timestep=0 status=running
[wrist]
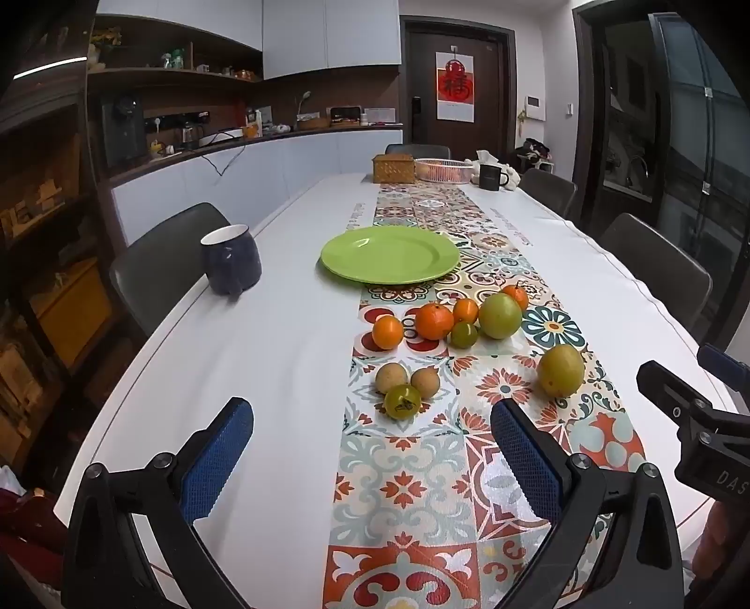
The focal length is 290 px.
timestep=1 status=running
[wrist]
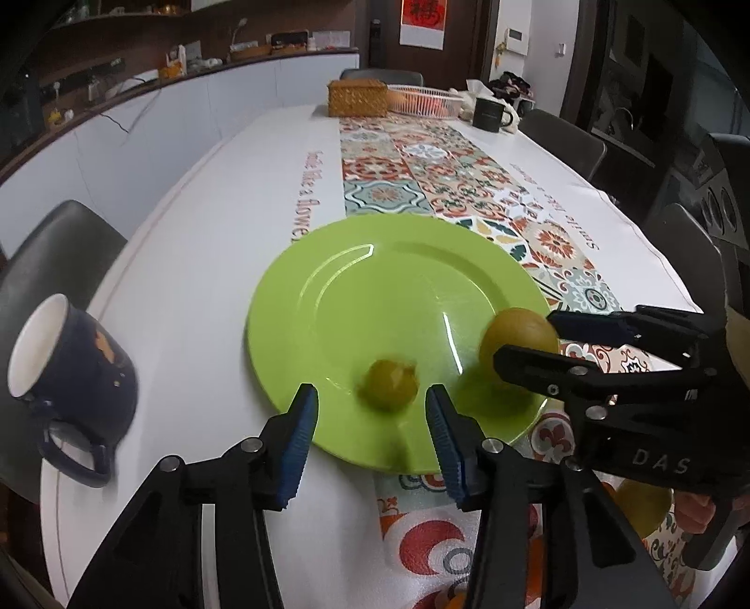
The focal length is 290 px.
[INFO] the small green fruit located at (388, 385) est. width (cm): 3.0
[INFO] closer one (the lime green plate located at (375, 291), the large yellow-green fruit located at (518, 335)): large yellow-green fruit
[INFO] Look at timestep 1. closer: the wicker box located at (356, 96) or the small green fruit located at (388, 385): small green fruit
